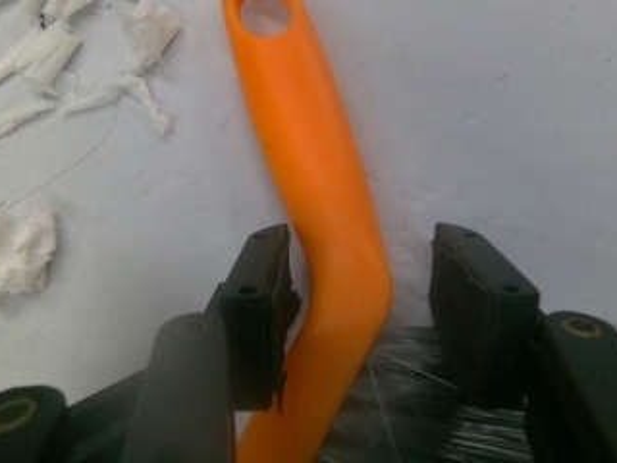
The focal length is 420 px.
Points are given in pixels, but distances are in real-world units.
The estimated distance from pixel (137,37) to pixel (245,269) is 9.7 centimetres.
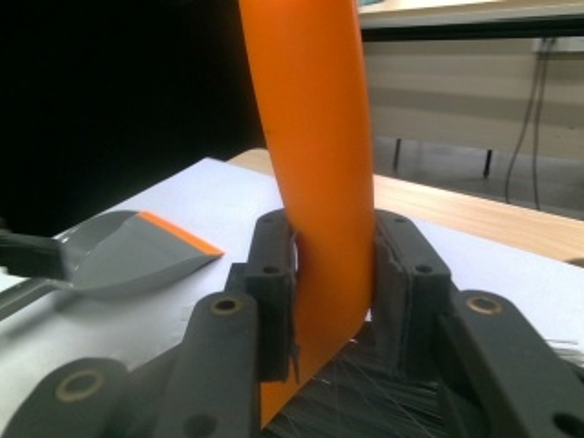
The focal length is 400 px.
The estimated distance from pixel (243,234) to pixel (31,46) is 82.9 centimetres.
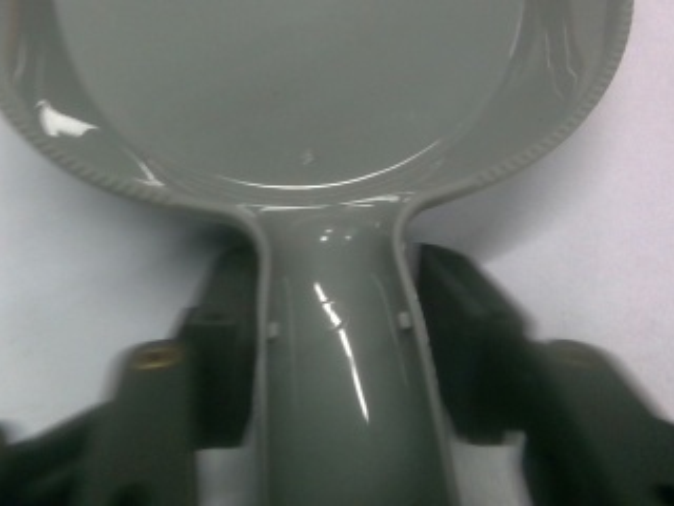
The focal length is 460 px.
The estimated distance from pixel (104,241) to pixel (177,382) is 7.7 centimetres.
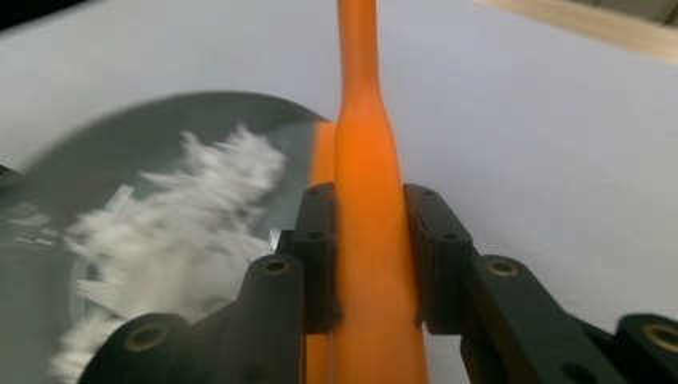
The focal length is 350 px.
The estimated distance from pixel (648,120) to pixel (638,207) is 7.4 centimetres.
